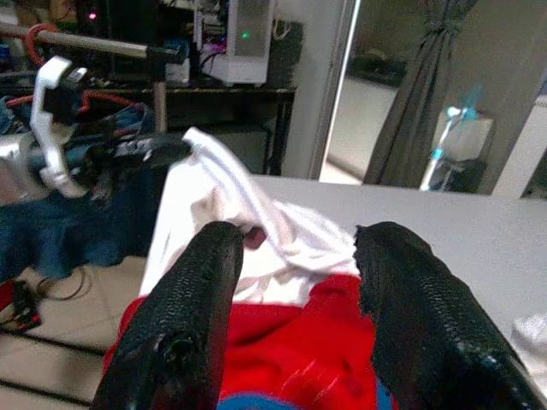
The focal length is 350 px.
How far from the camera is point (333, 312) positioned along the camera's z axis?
28.8 cm

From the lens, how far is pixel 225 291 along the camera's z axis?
77 millimetres

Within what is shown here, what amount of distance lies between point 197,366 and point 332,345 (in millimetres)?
209

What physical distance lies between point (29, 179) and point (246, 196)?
0.198 meters

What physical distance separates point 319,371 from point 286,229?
17.3 centimetres

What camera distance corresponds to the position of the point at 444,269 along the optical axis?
0.240ft

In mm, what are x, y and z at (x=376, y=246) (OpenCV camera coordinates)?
(27, 11, 89)

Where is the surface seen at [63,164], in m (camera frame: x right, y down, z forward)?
(-0.183, -0.033, 0.301)

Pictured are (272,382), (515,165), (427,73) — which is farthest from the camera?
(427,73)

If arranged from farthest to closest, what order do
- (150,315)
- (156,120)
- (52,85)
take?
(156,120), (52,85), (150,315)

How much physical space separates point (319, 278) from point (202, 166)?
0.541 ft

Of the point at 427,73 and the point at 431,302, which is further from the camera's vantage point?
the point at 427,73

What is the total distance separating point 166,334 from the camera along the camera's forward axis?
5.8cm

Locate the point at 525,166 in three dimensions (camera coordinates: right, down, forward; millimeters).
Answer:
(656, -94, 890)

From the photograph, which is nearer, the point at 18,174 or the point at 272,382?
the point at 272,382

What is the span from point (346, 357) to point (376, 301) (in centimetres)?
17.5

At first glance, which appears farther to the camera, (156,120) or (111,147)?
(156,120)

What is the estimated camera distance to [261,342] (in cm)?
24.9

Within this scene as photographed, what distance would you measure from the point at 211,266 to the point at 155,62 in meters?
0.597

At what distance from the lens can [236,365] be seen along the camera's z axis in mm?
208

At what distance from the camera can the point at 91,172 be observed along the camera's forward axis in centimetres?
32.0

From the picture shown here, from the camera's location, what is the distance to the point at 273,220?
0.356m

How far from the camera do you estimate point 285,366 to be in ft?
0.671
